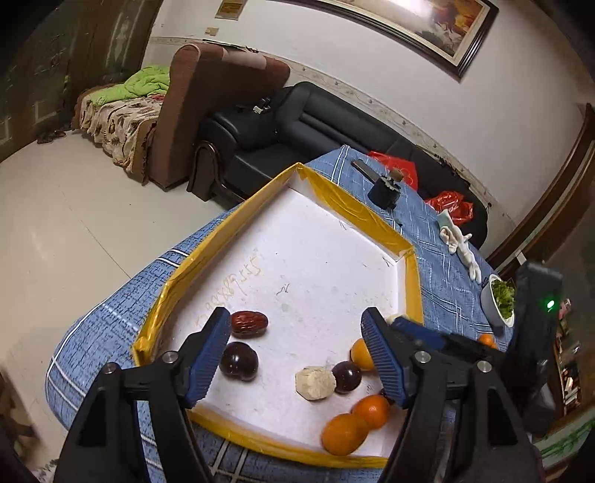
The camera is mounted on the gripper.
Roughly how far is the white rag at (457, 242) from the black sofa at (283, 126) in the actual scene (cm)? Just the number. 129.5
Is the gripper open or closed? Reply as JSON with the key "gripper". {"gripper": "open"}
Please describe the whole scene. A black gripper reaches over a shallow white box with yellow edges, which holds several fruit-like items and sits on a table with a blue patterned cloth. Behind the table are a black sofa, a brown piece of furniture and a framed picture on a pale wall.
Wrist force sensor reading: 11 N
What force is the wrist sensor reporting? The wrist sensor is reporting a force of 11 N.
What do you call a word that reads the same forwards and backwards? A palindrome
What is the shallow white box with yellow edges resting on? It is resting on a table covered with a blue patterned cloth.
